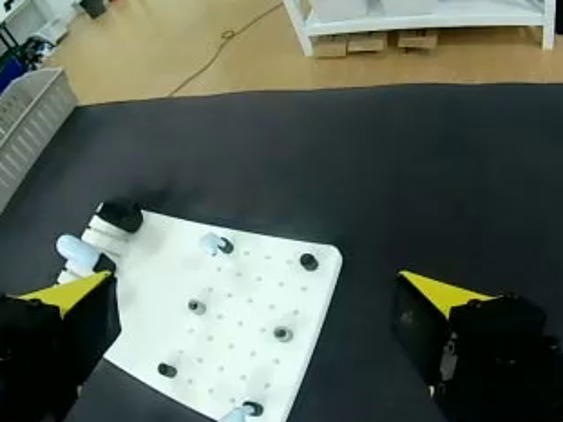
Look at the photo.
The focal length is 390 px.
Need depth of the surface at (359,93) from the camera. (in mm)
Approx. 394 mm
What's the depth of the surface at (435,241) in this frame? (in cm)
Approx. 28.0 cm
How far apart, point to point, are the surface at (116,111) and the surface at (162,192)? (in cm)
Approx. 24.1 cm
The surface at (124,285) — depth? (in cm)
Approx. 35.4 cm
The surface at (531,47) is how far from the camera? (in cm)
Approx. 126.2 cm
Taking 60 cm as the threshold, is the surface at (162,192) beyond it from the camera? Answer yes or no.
No
